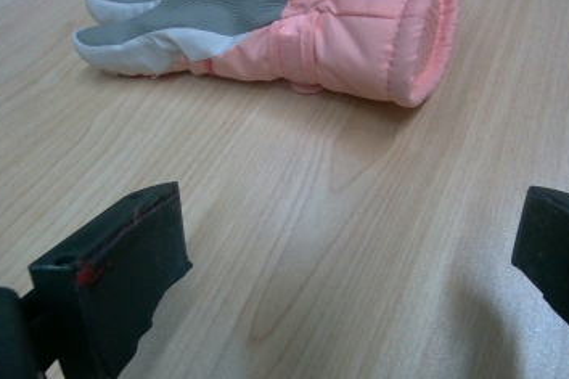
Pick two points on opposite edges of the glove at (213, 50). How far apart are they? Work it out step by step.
Actual span ≈ 18.6 cm
Edges: (77, 50), (449, 50)
Apparent span = 449 − 77 = 372 px
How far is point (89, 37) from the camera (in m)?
0.180
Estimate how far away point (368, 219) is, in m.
0.125
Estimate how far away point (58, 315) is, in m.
0.057
